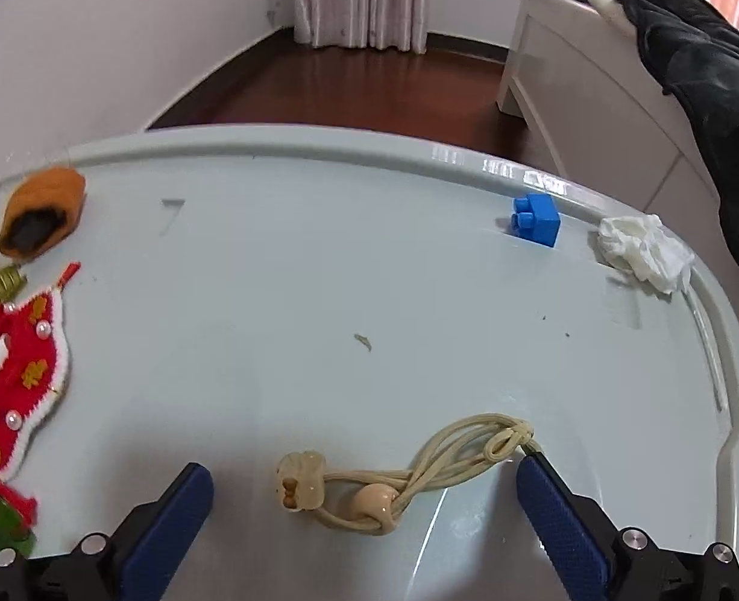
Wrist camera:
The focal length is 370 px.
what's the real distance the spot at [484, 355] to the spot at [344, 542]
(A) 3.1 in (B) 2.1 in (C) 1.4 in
(A)

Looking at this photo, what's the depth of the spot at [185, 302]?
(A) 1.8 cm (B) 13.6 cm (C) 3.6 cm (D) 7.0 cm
(B)

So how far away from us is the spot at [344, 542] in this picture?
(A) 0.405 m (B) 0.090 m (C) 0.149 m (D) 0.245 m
(B)

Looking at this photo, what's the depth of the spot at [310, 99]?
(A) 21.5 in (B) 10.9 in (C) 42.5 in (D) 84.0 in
(C)

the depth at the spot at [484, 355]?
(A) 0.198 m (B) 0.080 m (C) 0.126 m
(C)

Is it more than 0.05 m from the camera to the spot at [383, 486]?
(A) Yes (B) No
(A)

